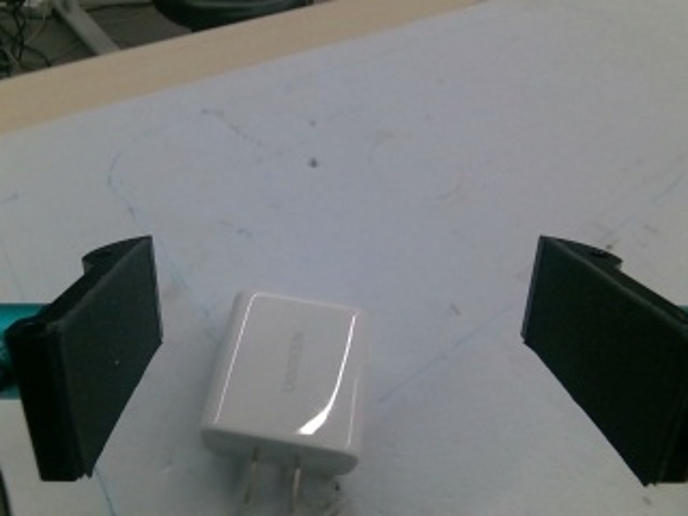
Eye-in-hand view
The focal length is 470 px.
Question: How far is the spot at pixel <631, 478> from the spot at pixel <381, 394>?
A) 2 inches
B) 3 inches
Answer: B

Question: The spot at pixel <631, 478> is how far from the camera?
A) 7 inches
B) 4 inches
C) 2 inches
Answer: A

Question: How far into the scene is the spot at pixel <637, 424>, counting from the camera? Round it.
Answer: 3 inches.

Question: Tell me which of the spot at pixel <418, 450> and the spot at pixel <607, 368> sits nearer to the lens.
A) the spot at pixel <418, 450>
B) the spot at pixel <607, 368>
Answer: B

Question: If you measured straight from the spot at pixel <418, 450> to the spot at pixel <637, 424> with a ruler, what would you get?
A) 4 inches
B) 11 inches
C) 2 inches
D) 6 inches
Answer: A

